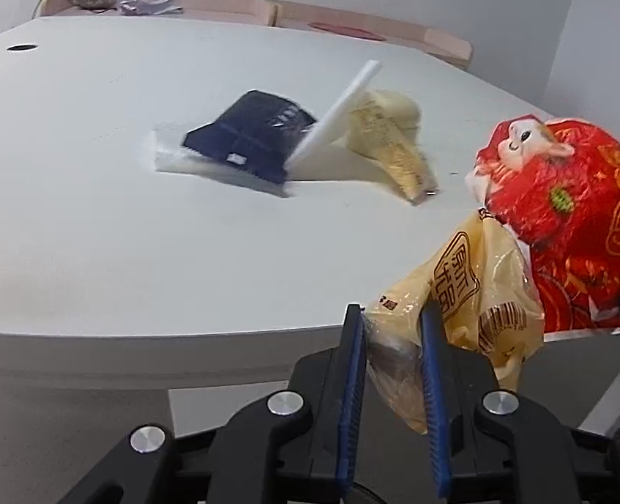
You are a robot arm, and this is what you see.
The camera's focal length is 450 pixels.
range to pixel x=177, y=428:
93.1 cm
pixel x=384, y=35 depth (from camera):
176.8 cm
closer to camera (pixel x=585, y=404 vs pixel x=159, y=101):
pixel x=159, y=101
